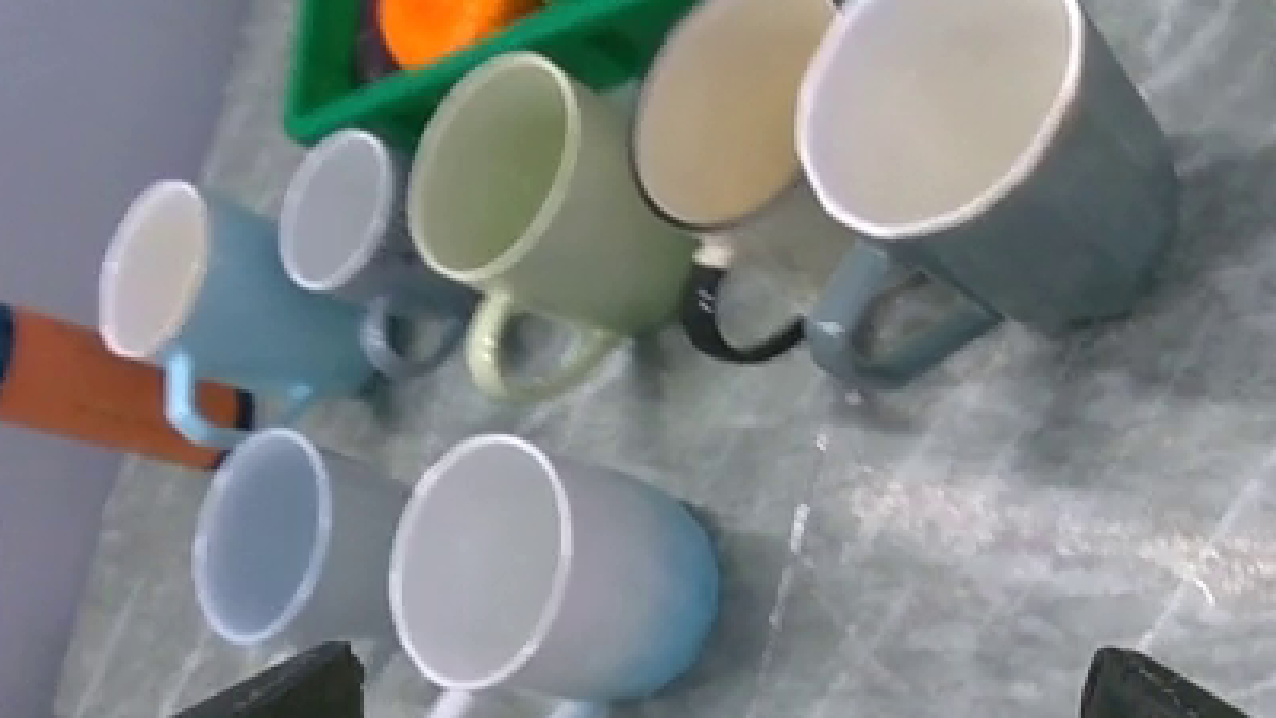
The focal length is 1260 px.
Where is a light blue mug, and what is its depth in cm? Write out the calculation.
Pixel: (202, 304)
Endpoints: (123, 225), (305, 408)
Apparent size = √((305 - 123)² + (408 - 225)²) = 258 px
True size ≈ 11.3 cm
Distance from the camera = focal length × true size / apparent size = 1260 × 11.3 / 258 = 55.2 cm
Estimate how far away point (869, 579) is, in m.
0.438
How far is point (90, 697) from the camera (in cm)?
73.1
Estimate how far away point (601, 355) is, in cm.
50.8
